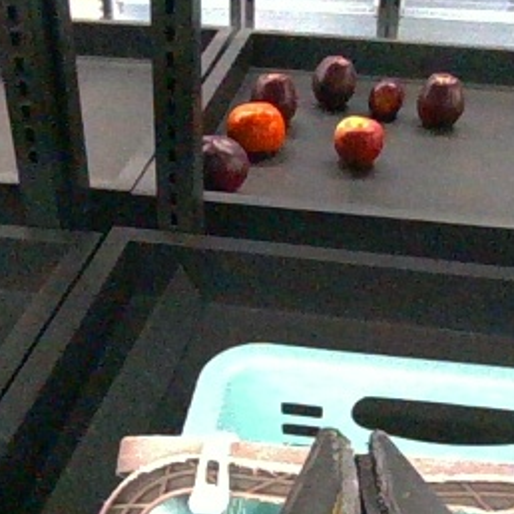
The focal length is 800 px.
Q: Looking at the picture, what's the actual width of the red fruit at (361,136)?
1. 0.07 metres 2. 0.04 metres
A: 1. 0.07 metres
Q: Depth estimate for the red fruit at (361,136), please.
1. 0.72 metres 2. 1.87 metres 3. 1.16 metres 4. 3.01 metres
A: 3. 1.16 metres
